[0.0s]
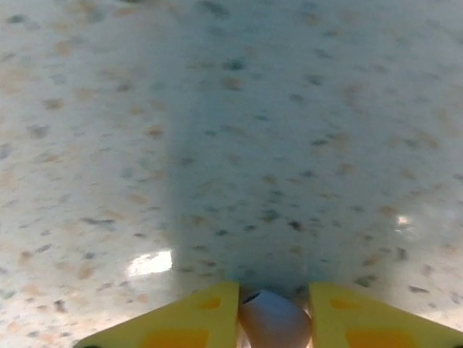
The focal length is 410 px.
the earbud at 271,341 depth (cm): 8.6
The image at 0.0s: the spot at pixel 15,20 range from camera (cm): 7.8
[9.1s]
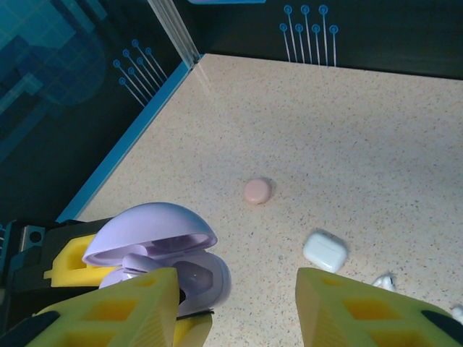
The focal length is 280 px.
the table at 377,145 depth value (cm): 48.6
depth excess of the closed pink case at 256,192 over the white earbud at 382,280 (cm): 12.6
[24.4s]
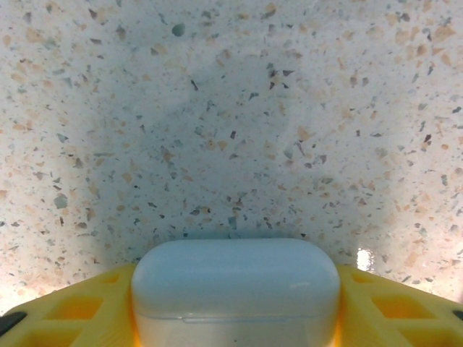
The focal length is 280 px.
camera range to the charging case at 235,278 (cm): 7.2
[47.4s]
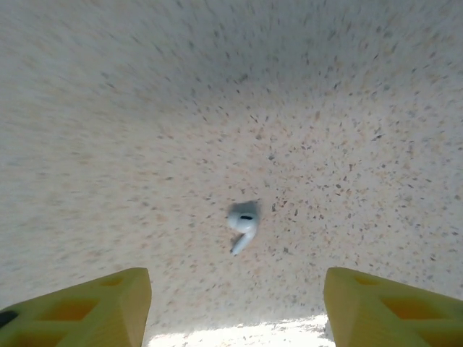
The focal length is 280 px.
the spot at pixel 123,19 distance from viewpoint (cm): 21.6
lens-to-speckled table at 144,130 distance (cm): 21.7
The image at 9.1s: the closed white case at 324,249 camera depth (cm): 41.0
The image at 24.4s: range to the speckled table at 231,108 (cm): 8.0
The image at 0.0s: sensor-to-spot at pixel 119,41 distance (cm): 7.7
